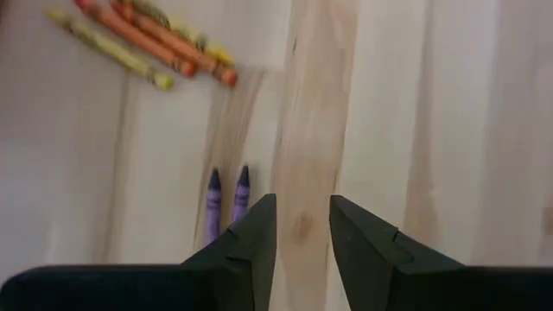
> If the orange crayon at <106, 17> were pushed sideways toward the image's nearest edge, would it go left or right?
Left
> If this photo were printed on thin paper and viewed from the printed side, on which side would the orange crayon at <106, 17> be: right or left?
Left
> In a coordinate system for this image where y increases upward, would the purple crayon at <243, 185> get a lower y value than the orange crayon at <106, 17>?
Yes
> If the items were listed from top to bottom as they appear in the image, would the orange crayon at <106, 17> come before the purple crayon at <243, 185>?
Yes
